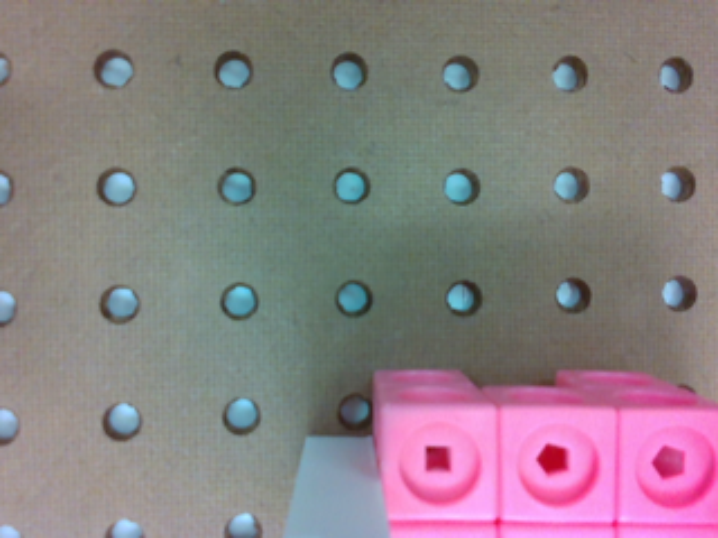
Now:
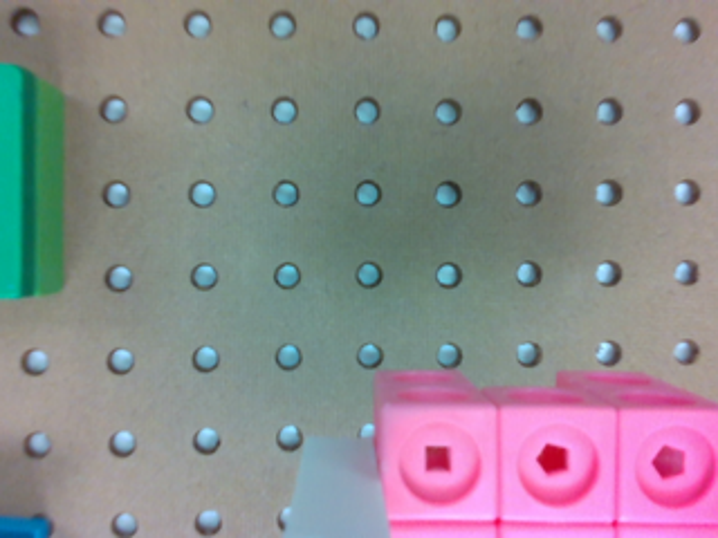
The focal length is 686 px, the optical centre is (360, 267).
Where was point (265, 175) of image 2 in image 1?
[207, 161]
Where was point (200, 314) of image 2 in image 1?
[115, 358]
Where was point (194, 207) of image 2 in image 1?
[104, 205]
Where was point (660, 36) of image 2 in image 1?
out of view
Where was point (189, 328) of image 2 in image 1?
[99, 377]
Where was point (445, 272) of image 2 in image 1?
[458, 294]
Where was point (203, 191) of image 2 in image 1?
[118, 183]
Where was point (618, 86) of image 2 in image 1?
[686, 41]
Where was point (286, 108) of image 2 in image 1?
[235, 67]
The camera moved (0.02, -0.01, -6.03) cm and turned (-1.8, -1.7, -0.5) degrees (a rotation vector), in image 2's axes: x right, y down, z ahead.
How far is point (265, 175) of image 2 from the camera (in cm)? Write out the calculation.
Same point in image 1: (207, 161)
Lens distortion: small
With the camera's turn undone = (207, 161) rotated by (1.8, 1.7, 0.5) degrees = (228, 138)
Disparity in x = 228 - 265 = -37 px
Pixels from centre = 228 - 360 = -132 px
Depth = (focal length * move right - pixels from centre * move ahead) / disparity = (686 * 0.02 - (-132) * (-6.03)) / (-37) = (13.72 - 795.96) / (-37) = -782.24 / (-37) = 21.1 cm
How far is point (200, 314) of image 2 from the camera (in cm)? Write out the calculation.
Same point in image 1: (115, 358)
Lens distortion: small
With the camera's turn undone = (115, 358) rotated by (1.8, 1.7, 0.5) degrees = (138, 333)
Disparity in x = 138 - 200 = -62 px
Pixels from centre = 138 - 360 = -222 px
Depth = (focal length * move right - pixels from centre * move ahead) / disparity = (686 * 0.02 - (-222) * (-6.03)) / (-62) = (13.72 - 1338.66) / (-62) = -1324.94 / (-62) = 21.4 cm
